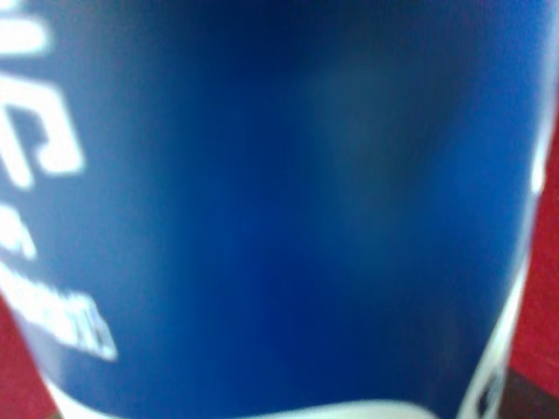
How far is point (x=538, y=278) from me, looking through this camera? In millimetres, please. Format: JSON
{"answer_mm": 314}
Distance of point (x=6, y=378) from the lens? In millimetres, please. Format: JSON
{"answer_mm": 430}
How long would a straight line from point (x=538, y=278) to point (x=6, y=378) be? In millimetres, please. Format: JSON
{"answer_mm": 400}
